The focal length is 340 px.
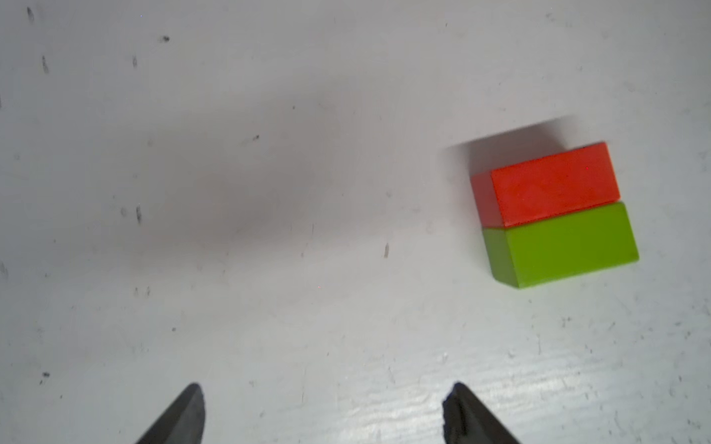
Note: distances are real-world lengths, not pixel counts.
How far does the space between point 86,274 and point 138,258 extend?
0.117 ft

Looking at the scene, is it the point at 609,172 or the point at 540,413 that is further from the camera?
the point at 540,413

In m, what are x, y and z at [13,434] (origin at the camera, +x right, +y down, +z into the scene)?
(-0.220, 0.128, 0.199)

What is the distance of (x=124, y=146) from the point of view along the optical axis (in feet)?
0.669

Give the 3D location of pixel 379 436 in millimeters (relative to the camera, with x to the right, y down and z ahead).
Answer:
(13, 119, 207)

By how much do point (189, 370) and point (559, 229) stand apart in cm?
22.3

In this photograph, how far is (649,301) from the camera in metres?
0.213

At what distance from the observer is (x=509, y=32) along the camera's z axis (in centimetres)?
21.2

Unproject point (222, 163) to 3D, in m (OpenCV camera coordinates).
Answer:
(-0.086, -0.035, 0.206)

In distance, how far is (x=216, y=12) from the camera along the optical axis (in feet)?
0.677

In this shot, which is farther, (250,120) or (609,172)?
(250,120)

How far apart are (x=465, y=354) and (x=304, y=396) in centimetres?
9.9

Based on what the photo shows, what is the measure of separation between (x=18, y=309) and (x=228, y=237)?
5.79 inches

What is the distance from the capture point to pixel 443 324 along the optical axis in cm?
20.9

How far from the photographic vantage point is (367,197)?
20.8 cm

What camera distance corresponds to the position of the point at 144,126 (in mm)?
204

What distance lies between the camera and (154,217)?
204 millimetres

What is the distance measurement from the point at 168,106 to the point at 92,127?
0.053m

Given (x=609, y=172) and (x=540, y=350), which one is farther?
(x=540, y=350)

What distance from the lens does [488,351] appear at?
21.0cm

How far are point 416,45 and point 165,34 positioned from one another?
16.3 centimetres
